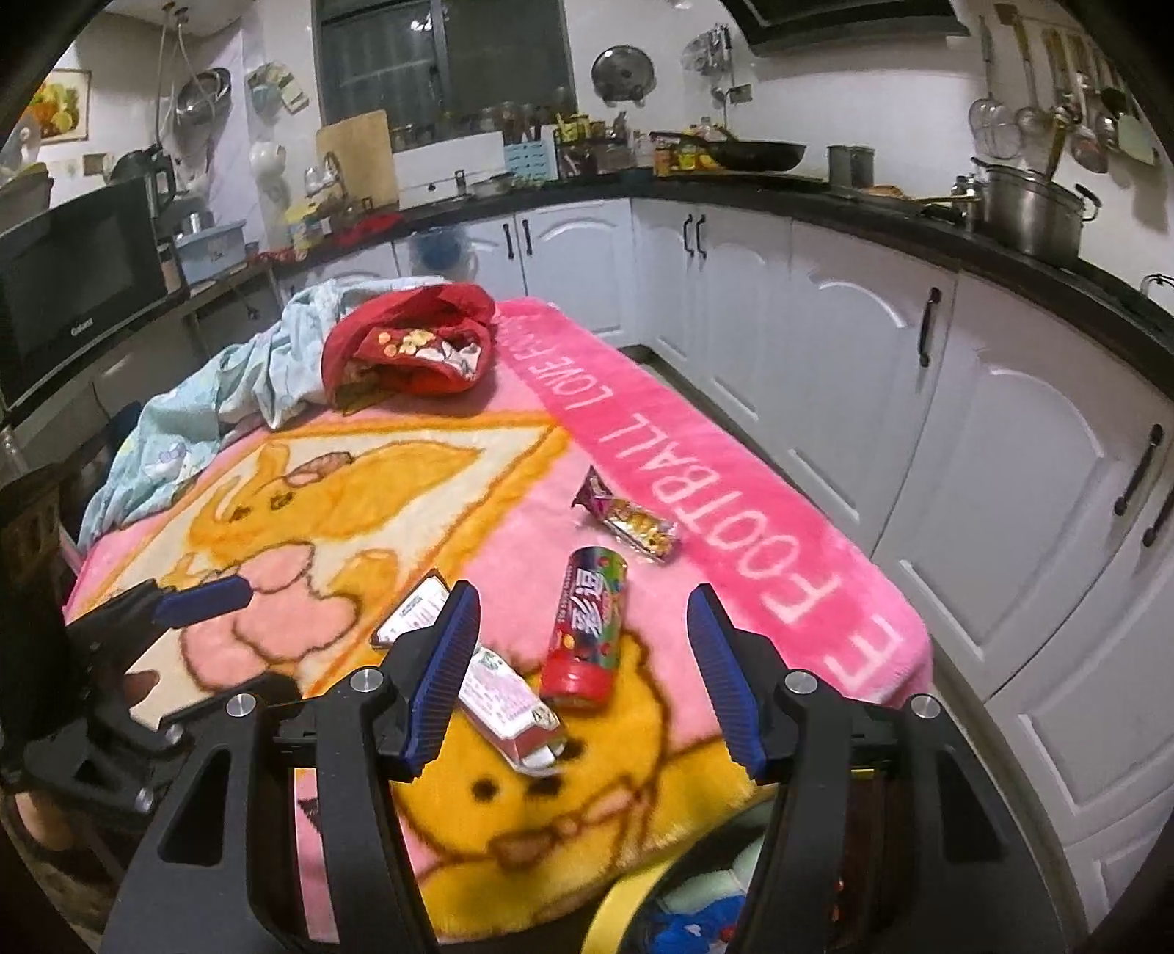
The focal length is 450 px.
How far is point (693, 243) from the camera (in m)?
1.11
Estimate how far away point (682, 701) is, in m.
0.20
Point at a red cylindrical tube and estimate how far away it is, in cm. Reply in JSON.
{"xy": [588, 632], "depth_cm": 21.0}
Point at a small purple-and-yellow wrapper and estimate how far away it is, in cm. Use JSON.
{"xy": [624, 518], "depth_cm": 29.2}
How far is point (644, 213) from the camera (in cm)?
131.7
